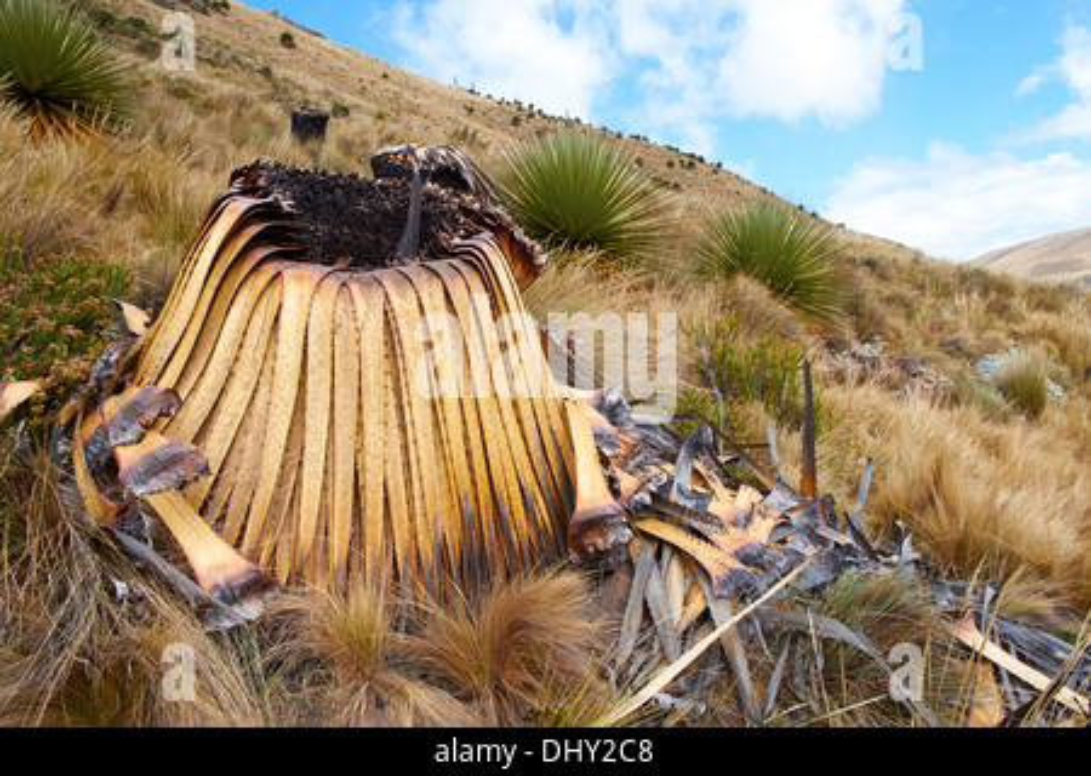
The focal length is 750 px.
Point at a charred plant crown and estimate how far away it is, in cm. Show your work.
Location: (369, 217)
Opposite edges: (231, 187), (539, 248)
Size in pixels = sqrt((539 - 231)**2 + (248 - 187)**2) = 314 px
Actual size ~ 67.0 cm
Distance from the camera = focal length * actual size / size in pixels = 750 * 67.0 / 314 = 160.0 cm
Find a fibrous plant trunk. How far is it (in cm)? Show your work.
Location: (345, 396)
Opposite edges: (107, 367), (587, 435)
Size in pixels = sqrt((587 - 107)**2 + (435 - 367)**2) = 485 px
Actual size ~ 80.6 cm
Distance from the camera = focal length * actual size / size in pixels = 750 * 80.6 / 485 = 124.6 cm
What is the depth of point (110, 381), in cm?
132.3
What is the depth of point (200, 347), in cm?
132.2
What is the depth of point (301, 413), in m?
1.226
